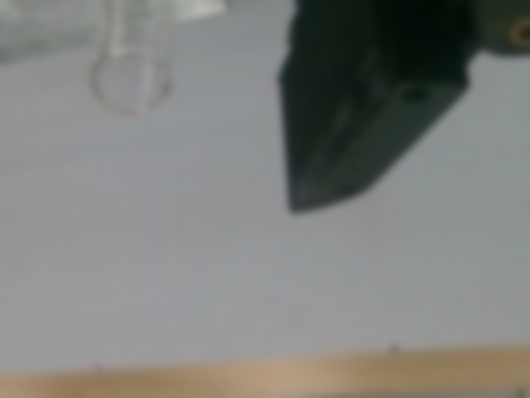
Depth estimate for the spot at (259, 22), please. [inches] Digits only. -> 9.4
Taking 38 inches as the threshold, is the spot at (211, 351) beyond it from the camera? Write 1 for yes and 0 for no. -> 0
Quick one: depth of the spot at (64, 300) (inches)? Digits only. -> 15.2
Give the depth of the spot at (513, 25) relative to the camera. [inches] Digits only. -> 2.7
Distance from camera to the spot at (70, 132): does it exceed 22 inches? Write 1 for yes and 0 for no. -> 0
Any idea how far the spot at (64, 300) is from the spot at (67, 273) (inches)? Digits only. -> 1.2
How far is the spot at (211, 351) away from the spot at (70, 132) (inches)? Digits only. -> 8.0
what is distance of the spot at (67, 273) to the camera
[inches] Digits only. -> 14.3
